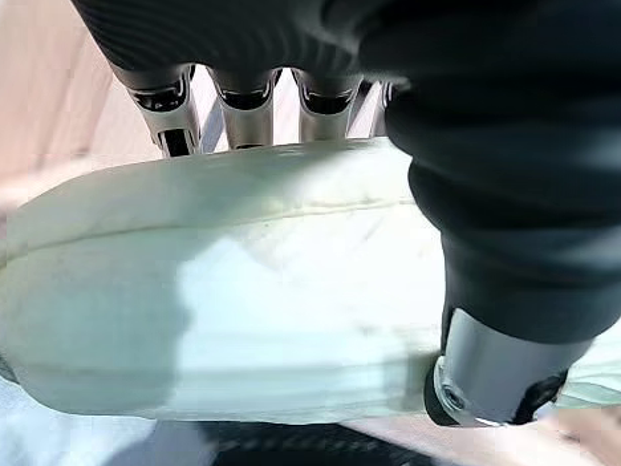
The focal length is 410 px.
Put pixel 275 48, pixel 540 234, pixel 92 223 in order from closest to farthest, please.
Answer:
pixel 540 234, pixel 275 48, pixel 92 223

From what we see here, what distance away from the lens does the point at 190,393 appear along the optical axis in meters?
0.100

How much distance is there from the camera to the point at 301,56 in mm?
87

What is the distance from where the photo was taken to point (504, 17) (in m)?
0.052

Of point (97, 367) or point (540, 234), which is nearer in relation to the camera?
point (540, 234)

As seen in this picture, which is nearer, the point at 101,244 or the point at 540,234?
the point at 540,234

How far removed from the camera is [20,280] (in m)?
0.108

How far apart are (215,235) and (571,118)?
0.272ft

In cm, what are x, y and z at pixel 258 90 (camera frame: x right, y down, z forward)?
(-1.6, -4.2, 13.0)

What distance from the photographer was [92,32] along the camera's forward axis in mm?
89

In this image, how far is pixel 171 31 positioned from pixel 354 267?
0.066 m

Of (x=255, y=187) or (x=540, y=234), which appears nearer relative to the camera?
(x=540, y=234)

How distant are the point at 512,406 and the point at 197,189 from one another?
0.096 metres

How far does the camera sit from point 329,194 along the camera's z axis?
115 mm

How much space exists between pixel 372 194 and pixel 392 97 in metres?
0.046

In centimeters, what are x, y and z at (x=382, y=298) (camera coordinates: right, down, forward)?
(1.9, 1.7, 10.9)

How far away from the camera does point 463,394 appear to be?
98mm

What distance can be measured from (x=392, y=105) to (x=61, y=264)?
9.3 cm

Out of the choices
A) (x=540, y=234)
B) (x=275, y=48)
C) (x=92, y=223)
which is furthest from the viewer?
(x=92, y=223)

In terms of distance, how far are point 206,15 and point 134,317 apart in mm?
67

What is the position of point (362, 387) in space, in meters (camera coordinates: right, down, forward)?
(0.014, 0.042, 0.109)

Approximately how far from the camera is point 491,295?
0.246 feet

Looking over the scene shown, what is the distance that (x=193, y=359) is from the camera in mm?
98
